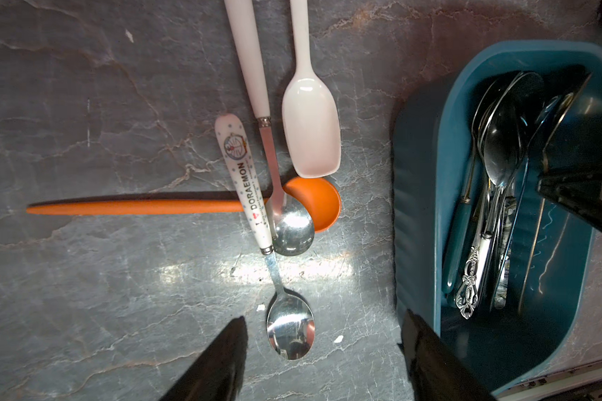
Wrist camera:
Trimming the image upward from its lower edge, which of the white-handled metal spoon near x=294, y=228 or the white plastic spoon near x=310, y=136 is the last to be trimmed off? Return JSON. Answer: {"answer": "the white plastic spoon"}
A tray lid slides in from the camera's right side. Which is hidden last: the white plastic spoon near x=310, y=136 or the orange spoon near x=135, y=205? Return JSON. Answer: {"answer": "the orange spoon"}
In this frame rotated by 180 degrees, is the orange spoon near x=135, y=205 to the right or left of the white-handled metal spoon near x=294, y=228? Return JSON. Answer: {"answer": "right"}
